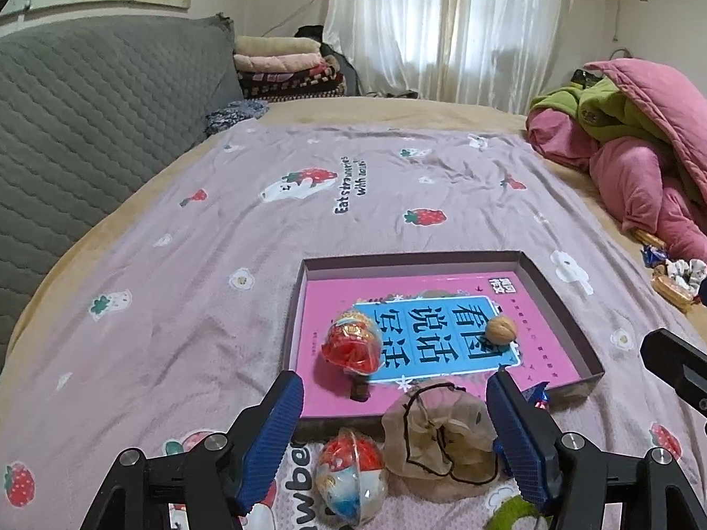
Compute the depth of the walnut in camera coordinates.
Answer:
about 322mm
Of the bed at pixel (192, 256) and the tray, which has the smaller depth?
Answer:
the tray
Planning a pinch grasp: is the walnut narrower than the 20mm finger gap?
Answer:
no
